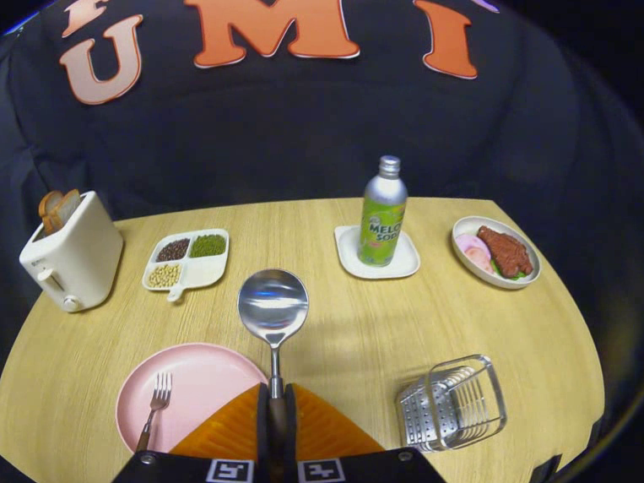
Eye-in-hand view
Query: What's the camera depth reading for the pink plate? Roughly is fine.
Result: 0.28 m.
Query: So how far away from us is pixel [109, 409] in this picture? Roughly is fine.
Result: 0.22 m.
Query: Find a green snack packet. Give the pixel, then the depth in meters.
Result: Not in frame.
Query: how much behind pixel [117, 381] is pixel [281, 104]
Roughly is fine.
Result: 0.28 m.
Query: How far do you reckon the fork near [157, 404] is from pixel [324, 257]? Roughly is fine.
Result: 0.37 m.
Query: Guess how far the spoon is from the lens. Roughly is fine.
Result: 0.15 m.
